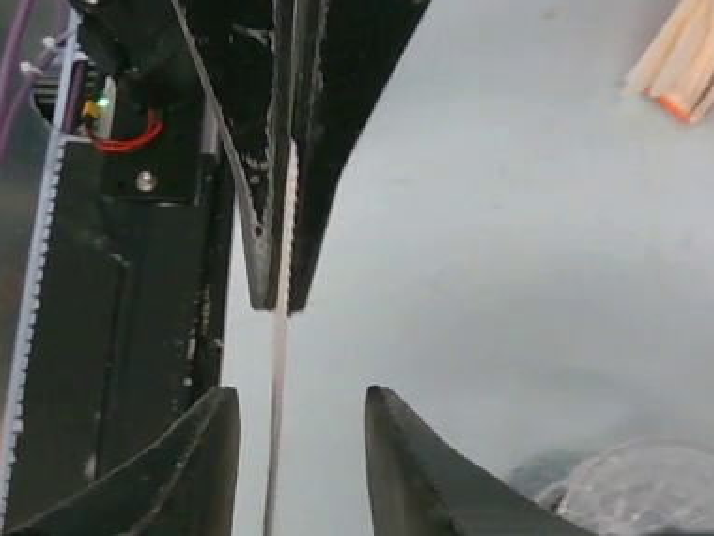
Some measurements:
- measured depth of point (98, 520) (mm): 78
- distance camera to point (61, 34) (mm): 594
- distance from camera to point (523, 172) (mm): 568
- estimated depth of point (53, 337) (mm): 514
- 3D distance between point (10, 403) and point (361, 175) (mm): 306
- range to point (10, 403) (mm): 501
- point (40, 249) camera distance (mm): 537
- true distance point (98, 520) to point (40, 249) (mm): 506
